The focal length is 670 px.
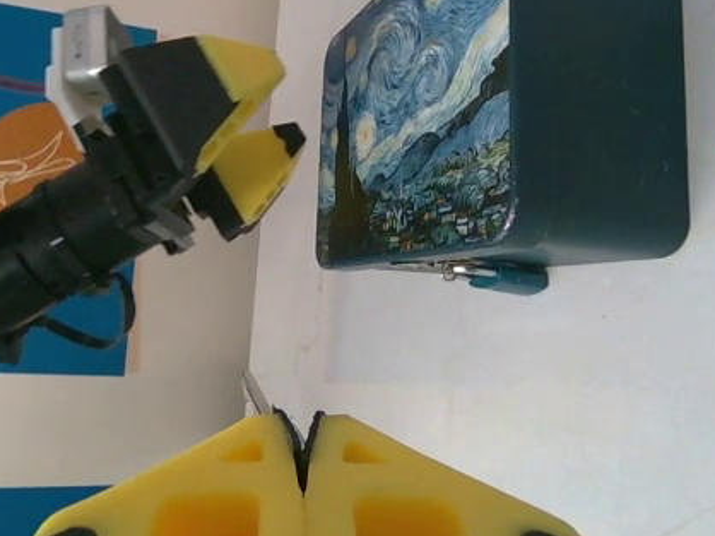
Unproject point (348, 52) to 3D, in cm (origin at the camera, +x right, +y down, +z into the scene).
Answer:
(-0.5, -11.2, 34.2)

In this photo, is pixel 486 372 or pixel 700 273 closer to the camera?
pixel 700 273

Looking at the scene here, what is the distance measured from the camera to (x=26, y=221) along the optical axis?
30.8 centimetres

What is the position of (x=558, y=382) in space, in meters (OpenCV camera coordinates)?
(0.085, 0.048, 0.298)

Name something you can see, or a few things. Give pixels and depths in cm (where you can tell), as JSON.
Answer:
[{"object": "padlock", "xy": [481, 276], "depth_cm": 31.5}, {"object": "key", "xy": [254, 394]}]

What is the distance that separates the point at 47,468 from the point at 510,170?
71.0cm

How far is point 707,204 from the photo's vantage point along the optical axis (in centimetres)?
23.6

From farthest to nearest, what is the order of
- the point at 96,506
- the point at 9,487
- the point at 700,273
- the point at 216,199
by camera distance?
1. the point at 9,487
2. the point at 216,199
3. the point at 700,273
4. the point at 96,506

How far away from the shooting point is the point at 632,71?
23.4 cm

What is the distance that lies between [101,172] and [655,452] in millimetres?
244

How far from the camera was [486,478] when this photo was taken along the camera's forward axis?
1.121 ft

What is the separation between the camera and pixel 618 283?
0.271m

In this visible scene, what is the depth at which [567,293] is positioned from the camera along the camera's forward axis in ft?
0.972

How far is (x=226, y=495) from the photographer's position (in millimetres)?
73

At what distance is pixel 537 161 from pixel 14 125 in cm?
68.4

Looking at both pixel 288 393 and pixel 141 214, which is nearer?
pixel 141 214

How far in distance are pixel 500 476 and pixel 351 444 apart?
26.7 centimetres

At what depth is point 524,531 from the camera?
0.067 m
